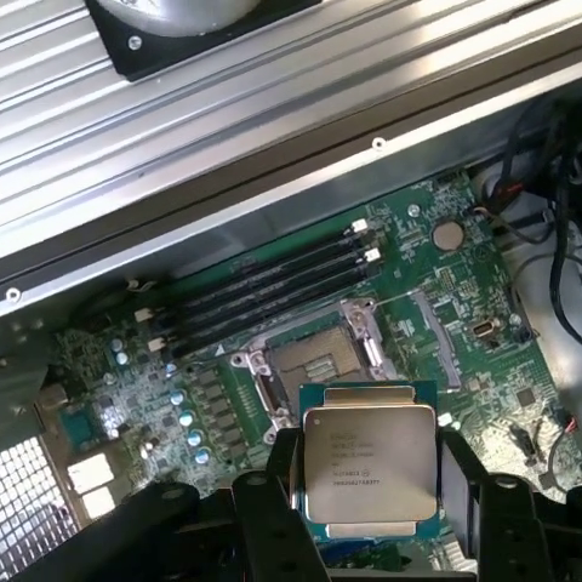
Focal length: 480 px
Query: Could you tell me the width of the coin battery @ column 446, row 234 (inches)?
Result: Approx. 0.8 inches
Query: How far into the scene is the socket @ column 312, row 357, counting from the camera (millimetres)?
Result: Approx. 315 millimetres
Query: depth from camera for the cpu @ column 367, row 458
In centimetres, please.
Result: Approx. 13.7 centimetres
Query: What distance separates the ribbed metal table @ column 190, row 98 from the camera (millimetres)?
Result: Approx. 344 millimetres
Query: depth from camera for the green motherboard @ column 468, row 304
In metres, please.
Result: Approx. 0.327 metres
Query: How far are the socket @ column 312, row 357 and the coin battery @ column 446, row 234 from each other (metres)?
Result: Approx. 0.122 metres
